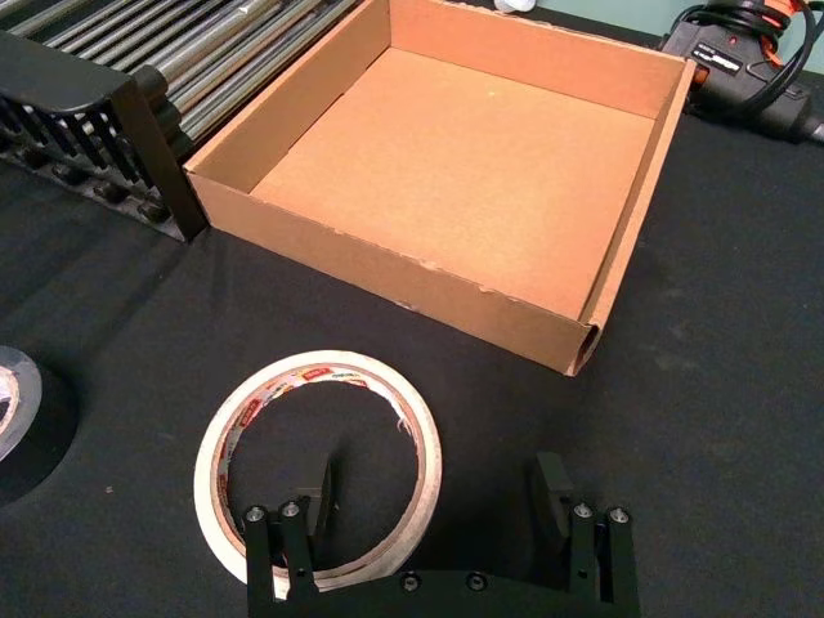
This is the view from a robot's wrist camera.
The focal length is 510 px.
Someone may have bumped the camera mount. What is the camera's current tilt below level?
56°.
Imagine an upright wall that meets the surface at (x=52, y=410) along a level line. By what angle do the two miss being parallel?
0°.
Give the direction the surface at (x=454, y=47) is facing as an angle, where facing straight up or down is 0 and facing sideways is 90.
86°.
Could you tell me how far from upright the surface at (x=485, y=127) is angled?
90°.
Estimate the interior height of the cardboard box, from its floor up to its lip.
37 millimetres.
